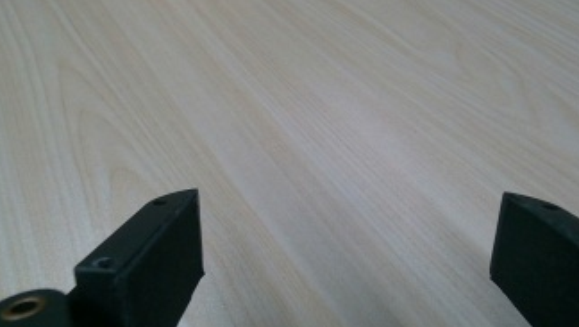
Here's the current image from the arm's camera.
Input: Roughly how far is the spot at pixel (115,33) from the spot at pixel (349,234) in the actual scene?
Output: 17.7 centimetres
Input: Along the viewing direction, how far away is the spot at pixel (327,56)?
Output: 20.5 centimetres
Input: How much is the distance from the spot at pixel (426,102) to the spot at pixel (554,242)?
Output: 11.7 centimetres
Input: how far away is the spot at pixel (554,242) from the camera in this shot
Output: 7.3 centimetres
Input: What depth does the camera see the spot at pixel (115,33) at?
Output: 22.6 centimetres
